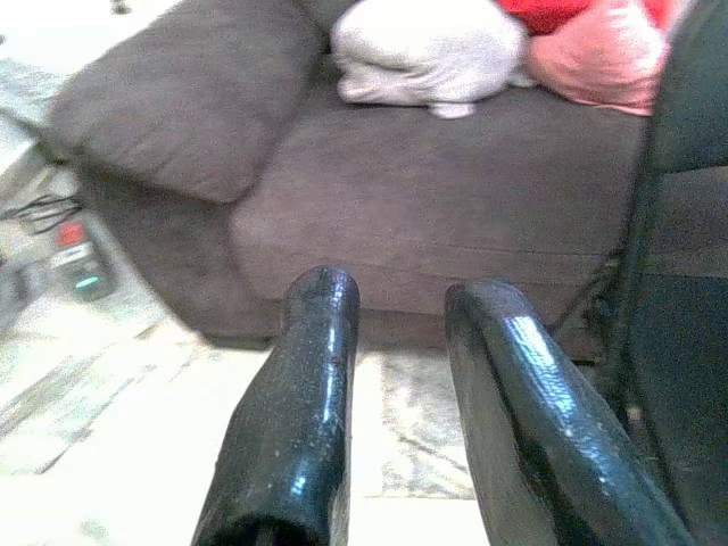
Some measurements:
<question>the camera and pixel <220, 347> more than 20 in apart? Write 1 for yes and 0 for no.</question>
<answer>1</answer>
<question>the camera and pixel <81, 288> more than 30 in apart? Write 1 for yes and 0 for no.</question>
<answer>1</answer>
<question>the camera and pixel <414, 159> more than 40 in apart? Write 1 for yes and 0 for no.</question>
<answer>0</answer>
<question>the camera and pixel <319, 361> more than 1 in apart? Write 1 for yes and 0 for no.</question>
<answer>1</answer>
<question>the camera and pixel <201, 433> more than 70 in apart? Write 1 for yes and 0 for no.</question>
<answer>0</answer>
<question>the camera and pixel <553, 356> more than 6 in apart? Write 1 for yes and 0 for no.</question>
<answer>0</answer>
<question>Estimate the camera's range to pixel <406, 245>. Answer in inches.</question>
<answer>24.1</answer>
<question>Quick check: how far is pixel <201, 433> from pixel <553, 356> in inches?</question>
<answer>34.9</answer>
